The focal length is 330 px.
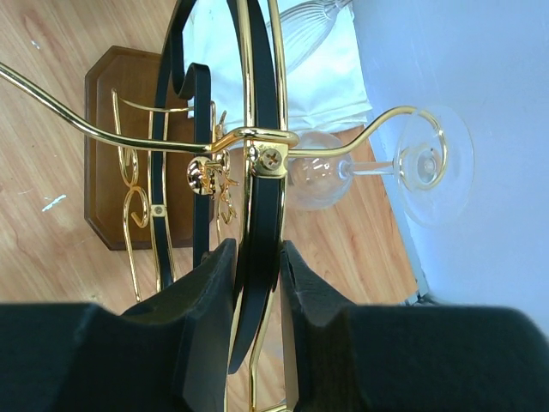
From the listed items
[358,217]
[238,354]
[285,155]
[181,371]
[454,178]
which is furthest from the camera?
[358,217]

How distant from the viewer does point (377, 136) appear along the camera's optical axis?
52.3 centimetres

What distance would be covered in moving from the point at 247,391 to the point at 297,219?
243mm

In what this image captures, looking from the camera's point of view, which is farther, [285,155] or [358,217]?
[358,217]

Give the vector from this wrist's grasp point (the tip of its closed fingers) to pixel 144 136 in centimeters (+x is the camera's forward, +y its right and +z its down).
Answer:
(21.3, -13.2, -9.3)

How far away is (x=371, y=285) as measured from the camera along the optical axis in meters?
0.533

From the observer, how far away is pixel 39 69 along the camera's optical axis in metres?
0.329

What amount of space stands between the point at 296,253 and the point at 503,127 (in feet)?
1.240

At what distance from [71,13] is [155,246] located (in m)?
0.254

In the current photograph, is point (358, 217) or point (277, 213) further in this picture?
point (358, 217)

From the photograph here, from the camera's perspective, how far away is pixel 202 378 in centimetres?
7.9

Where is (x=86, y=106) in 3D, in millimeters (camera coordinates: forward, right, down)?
(345, -194, -101)

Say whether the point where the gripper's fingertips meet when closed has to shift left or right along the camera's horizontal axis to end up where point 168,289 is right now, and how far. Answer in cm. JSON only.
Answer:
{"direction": "left", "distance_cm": 2.1}

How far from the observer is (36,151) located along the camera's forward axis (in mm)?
331

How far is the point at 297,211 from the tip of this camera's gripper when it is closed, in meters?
0.320

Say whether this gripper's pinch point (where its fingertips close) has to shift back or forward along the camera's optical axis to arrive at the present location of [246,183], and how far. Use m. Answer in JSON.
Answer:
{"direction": "back", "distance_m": 0.026}

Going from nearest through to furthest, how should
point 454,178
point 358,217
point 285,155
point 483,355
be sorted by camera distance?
point 483,355
point 285,155
point 454,178
point 358,217

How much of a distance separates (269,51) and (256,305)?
100 millimetres

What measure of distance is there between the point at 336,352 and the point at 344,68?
1.539 ft

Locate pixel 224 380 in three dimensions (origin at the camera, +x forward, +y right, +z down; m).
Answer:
(0.114, -0.016, 0.061)

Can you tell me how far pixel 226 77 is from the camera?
0.398 m

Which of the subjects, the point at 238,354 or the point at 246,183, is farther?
the point at 238,354

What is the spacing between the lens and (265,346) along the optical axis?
45.5 cm

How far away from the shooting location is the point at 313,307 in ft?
0.244

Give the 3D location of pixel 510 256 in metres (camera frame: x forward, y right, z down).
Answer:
(0.447, 0.323, 0.071)

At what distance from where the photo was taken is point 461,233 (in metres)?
0.499

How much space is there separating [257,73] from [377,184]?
0.436m
